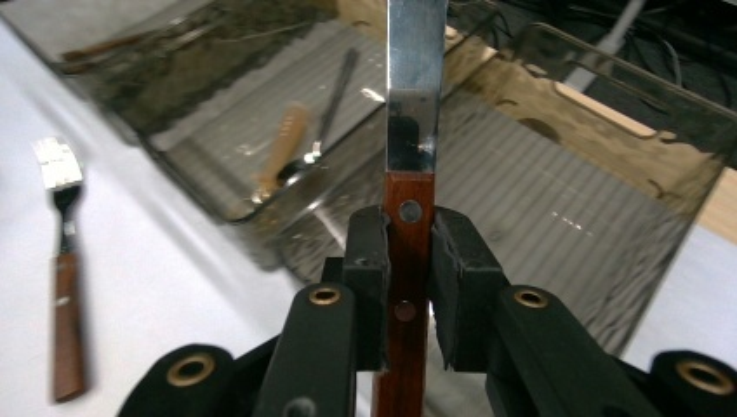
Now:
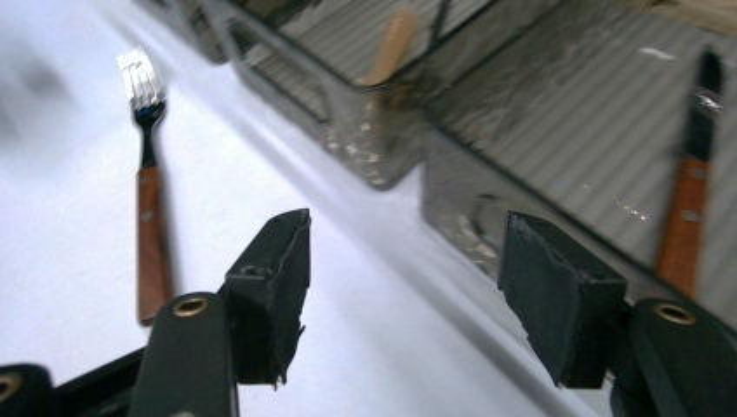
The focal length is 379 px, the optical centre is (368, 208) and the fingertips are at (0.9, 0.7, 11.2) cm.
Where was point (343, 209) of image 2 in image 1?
[238, 289]
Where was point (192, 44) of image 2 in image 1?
[109, 125]
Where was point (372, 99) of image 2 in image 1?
[241, 228]
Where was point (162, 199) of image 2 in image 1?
[78, 282]
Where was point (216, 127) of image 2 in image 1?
[130, 210]
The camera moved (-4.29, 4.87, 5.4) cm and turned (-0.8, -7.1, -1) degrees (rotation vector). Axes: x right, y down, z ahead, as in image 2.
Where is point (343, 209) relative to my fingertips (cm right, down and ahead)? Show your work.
Same point in image 1: (238, 289)
Lens distortion: small
Corrected for the turn = (238, 289) rotated by (0.8, 7.1, 1) degrees = (288, 279)
Parallax in y = 279 - 209 = 70 px
Pixels from centre = 279 - 208 = 71 px
Depth = (focal length * move down - pixels from centre * move ahead) / parallax = (379 * 4.87 - 71 * 5.4) / 70 = (1845.73 - 383.4) / 70 = 1462.33 / 70 = 20.9 cm
Right of the camera = (x - centre x) * depth / focal length = (343 - 368) * 20.9 / 379 = -1.4 cm
Down from the camera = (y - centre y) * depth / focal length = (209 - 208) * 20.9 / 379 = 0.1 cm
From the fingertips = (right, down, depth) - fingertips = (-1.4, 0.1, 20.9) - (0.9, 0.7, 11.2) = (-2.3, -0.6, 9.7) cm
Is that point where the fingertips would close? no
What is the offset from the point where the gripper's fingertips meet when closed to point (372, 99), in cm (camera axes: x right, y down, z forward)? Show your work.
Same point in image 1: (241, 228)
Lens distortion: small
Corrected for the turn = (241, 228) rotated by (0.8, 7.1, 1) degrees = (291, 220)
Parallax in y = 220 - 99 = 121 px
Pixels from centre = 220 - 208 = 12 px
Depth = (focal length * move down - pixels from centre * move ahead) / parallax = (379 * 4.87 - 12 * 5.4) / 121 = (1845.73 - 64.8) / 121 = 1780.93 / 121 = 14.7 cm
Right of the camera = (x - centre x) * depth / focal length = (372 - 368) * 14.7 / 379 = 0.2 cm
Down from the camera = (y - centre y) * depth / focal length = (99 - 208) * 14.7 / 379 = -4.2 cm
From the fingertips = (right, down, depth) - fingertips = (0.2, -4.2, 14.7) - (0.9, 0.7, 11.2) = (-0.7, -4.9, 3.5) cm
Is that point where the fingertips would close? no
